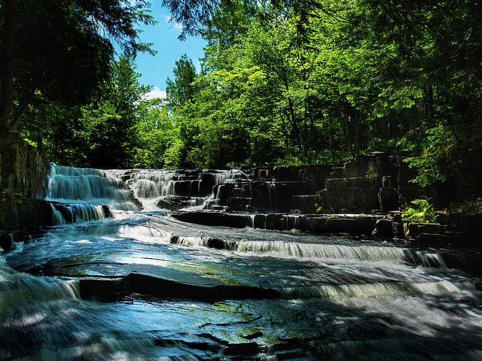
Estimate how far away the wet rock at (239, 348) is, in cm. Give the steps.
Edges: (223, 351), (259, 347)
Physical size ≈ 39.5 cm
Size in the image = √((259 − 223)² + (351 − 347)²) = 36 px
Focal length ≈ 300 px
Distance from the camera = focal length × physical size ÷ size in the image = 300 × 39.5 ÷ 36 = 329.2 cm
